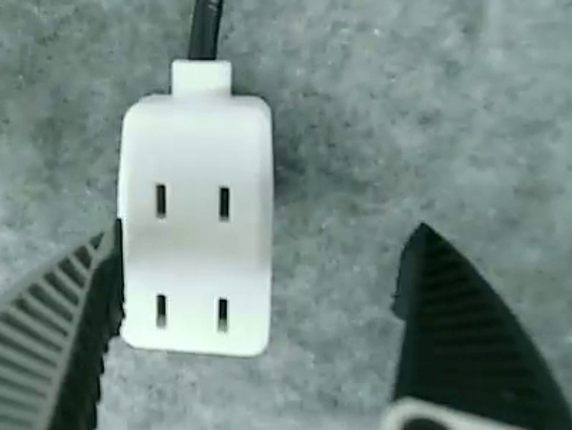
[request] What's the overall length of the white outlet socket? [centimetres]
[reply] 5.8
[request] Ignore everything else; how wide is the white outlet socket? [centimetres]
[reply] 3.0
